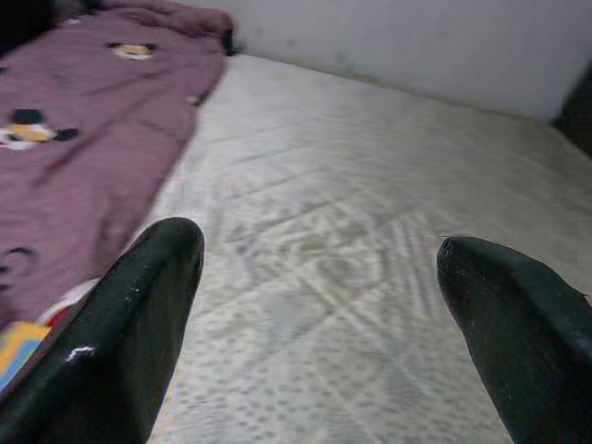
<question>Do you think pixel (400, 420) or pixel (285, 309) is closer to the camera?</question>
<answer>pixel (400, 420)</answer>
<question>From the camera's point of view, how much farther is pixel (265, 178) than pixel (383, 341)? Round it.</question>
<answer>0.23 m</answer>
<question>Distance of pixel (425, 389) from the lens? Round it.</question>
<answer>0.46 m</answer>
